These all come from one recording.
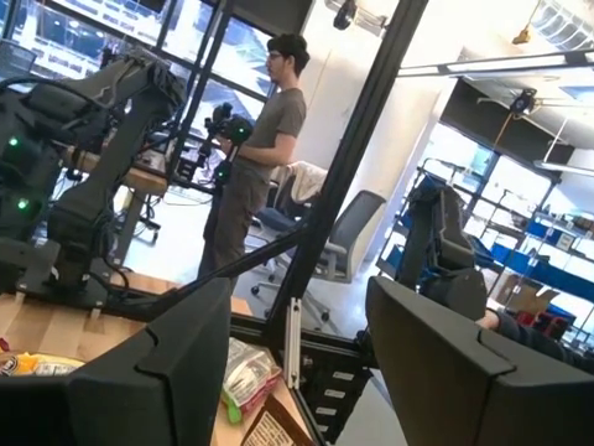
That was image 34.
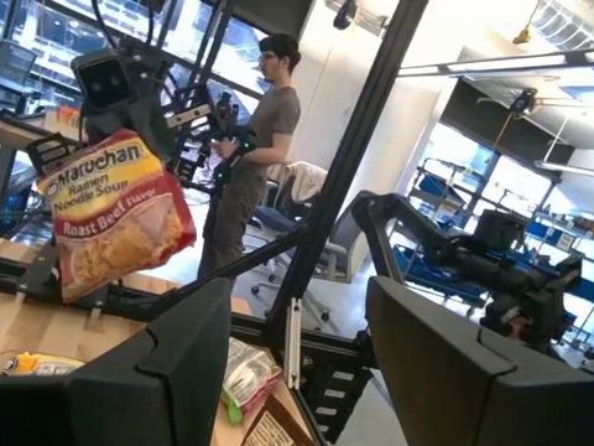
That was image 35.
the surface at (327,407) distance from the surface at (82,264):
2.2 ft
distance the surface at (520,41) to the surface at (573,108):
7.4 ft
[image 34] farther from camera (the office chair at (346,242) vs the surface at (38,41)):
the surface at (38,41)
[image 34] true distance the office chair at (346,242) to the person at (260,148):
3.9 ft
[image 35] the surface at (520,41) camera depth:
9.4 ft
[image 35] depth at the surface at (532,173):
16.5 ft
